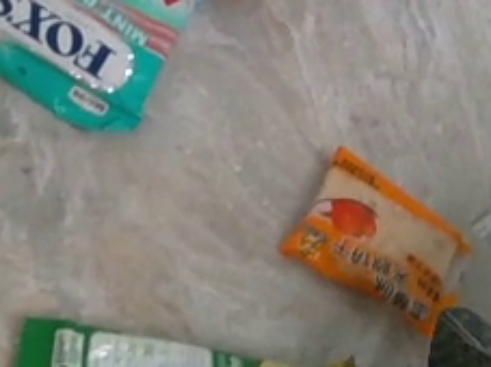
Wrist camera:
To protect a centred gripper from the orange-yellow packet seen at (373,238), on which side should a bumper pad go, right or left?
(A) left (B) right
B
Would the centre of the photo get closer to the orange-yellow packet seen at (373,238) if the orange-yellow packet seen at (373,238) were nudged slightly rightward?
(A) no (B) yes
A
